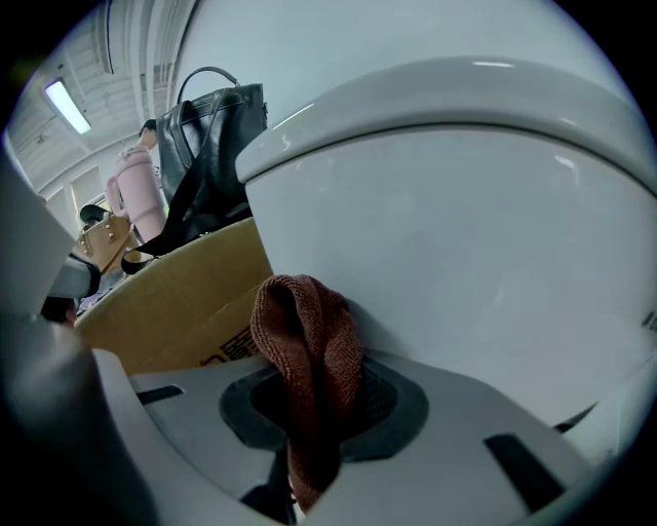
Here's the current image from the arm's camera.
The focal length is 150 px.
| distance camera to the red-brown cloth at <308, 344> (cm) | 7.4 |
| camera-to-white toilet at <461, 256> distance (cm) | 4.4 |
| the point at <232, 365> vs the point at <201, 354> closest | point at <232, 365> |
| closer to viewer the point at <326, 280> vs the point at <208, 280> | point at <326, 280> |
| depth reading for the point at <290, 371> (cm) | 6.1 |
